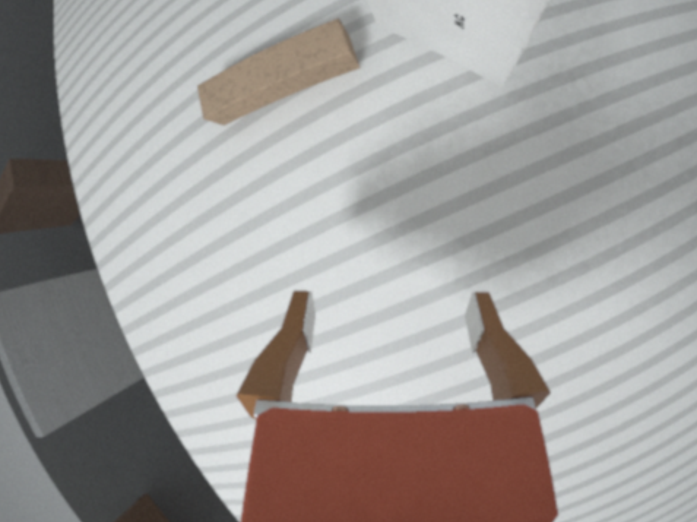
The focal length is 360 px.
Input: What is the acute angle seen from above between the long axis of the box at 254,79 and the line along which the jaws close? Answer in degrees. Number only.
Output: 17
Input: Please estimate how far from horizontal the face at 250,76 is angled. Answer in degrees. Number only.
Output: 0
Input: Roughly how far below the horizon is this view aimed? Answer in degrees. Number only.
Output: 73
